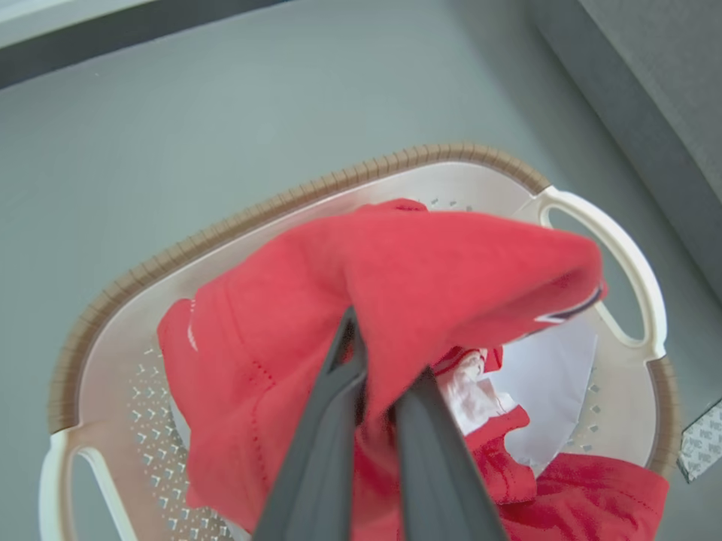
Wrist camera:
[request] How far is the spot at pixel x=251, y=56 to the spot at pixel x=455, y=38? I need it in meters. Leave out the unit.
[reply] 0.247
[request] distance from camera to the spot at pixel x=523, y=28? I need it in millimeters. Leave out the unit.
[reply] 474
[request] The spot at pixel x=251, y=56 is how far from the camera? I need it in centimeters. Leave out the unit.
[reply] 41.9
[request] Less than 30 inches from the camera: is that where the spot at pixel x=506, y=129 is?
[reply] yes
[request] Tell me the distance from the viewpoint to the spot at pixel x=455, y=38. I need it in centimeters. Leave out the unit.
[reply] 45.8
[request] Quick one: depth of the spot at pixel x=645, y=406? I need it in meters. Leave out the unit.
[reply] 0.188
